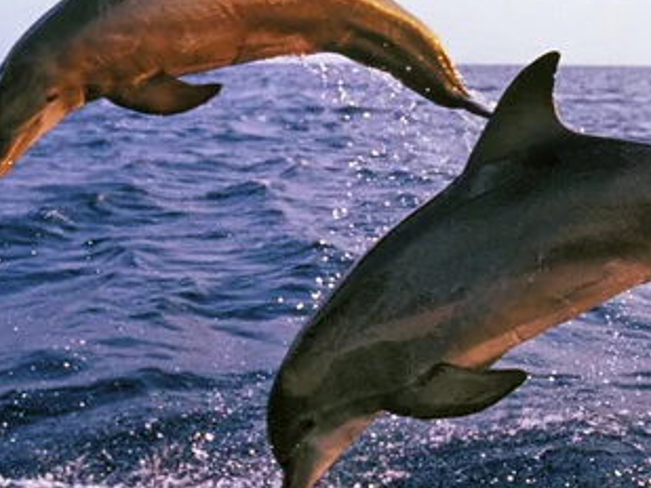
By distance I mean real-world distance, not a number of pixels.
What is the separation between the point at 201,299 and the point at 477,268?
367 inches

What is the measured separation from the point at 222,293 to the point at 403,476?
5832 mm

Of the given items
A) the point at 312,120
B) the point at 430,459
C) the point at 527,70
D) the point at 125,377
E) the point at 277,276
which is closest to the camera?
the point at 527,70

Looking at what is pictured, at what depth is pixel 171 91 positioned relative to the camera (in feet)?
12.9

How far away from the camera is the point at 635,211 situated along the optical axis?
13.0 ft

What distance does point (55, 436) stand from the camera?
8957mm

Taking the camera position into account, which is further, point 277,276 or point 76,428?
point 277,276

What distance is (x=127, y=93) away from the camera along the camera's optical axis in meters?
4.02

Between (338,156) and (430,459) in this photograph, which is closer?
(430,459)

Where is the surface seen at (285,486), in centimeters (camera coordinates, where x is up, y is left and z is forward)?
(-99, 16, 460)

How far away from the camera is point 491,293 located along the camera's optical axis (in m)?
4.01

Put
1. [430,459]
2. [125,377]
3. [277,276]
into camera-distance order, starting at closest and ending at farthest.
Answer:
1. [430,459]
2. [125,377]
3. [277,276]

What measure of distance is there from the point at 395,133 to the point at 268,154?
5354 mm

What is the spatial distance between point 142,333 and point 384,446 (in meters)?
4.02

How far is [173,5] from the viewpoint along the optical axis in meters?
3.92

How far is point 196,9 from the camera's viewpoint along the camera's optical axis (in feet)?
13.0

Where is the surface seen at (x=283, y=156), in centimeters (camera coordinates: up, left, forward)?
(207, 99, 2665)

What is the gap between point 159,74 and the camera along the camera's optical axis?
4012 millimetres

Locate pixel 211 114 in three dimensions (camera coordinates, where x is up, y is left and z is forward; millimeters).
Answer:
(5029, 4405, 43713)

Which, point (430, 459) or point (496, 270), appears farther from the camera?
point (430, 459)

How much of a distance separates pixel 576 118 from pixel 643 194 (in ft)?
115

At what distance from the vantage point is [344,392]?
423 centimetres

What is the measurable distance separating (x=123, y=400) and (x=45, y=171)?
1705 cm
